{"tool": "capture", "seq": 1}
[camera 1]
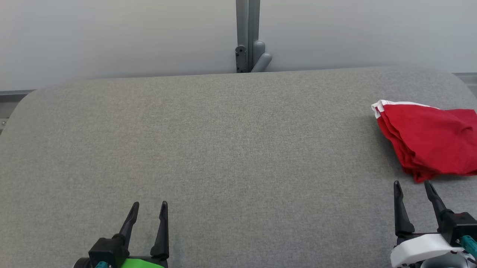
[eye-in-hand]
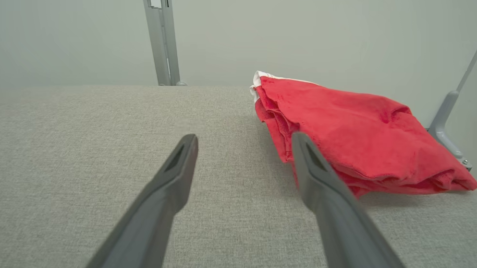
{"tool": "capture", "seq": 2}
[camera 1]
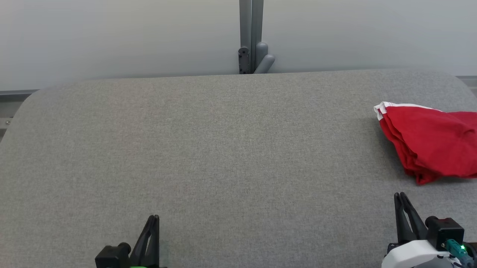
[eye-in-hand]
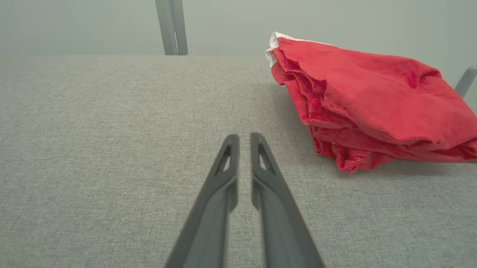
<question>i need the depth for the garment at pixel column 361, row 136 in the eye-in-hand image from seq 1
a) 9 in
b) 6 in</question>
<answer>a</answer>
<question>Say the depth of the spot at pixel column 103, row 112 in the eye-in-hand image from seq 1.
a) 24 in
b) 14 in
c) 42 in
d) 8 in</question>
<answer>b</answer>
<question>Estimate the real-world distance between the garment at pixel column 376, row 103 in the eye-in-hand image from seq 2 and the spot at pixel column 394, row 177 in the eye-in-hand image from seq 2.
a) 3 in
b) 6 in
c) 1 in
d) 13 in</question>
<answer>a</answer>
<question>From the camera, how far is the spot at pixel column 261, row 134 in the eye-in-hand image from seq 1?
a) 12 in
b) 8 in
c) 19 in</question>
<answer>a</answer>
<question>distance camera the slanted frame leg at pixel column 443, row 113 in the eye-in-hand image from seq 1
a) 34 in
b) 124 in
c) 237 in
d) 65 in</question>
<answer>a</answer>
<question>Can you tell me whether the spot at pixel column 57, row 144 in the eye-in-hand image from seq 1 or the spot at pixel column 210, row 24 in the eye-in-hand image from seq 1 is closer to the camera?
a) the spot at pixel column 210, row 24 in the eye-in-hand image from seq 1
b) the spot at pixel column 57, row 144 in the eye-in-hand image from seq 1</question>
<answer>b</answer>
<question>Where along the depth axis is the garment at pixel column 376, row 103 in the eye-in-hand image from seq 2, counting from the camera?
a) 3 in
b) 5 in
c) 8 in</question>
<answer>c</answer>
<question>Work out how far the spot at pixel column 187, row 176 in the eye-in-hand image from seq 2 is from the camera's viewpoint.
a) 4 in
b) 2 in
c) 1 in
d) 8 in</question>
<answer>d</answer>
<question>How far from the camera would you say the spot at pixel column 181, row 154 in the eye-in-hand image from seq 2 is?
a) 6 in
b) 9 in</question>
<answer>b</answer>
